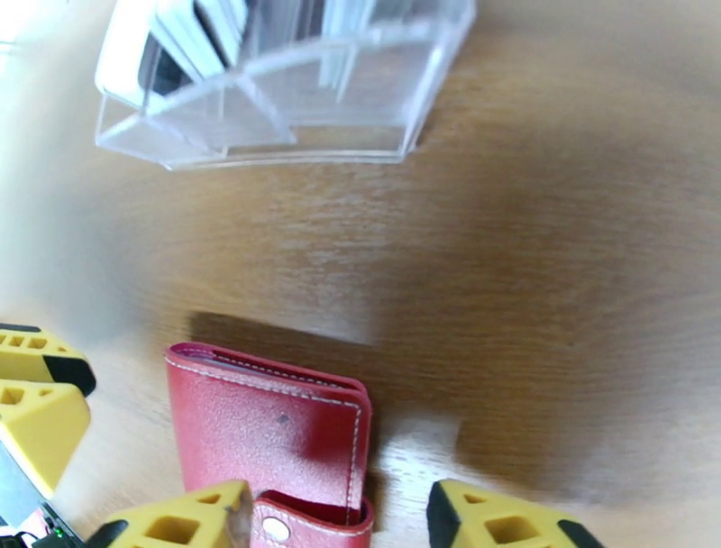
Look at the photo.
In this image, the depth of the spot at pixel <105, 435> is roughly 18.3 centimetres.
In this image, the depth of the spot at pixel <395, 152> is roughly 9.9 centimetres.
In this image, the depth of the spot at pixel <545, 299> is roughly 9.0 centimetres.
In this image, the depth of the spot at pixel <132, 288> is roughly 14.8 centimetres.
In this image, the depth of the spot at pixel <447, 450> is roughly 10.6 centimetres.
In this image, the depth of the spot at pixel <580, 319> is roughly 8.7 centimetres.
